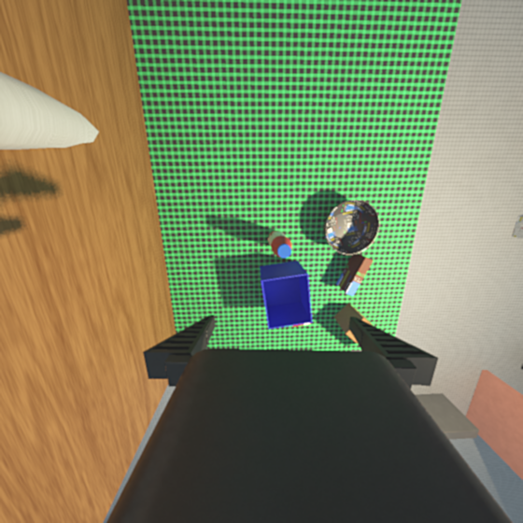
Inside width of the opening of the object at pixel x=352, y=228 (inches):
5.6 inches
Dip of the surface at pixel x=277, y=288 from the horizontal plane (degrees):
0°
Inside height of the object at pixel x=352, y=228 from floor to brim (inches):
2.5 inches
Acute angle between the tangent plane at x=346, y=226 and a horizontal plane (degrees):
0°
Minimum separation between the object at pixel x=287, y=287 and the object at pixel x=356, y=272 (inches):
4.6 inches
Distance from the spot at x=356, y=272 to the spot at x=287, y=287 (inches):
8.2 inches
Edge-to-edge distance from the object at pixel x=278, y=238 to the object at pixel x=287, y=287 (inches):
2.0 inches
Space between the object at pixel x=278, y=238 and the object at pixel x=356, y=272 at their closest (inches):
8.4 inches
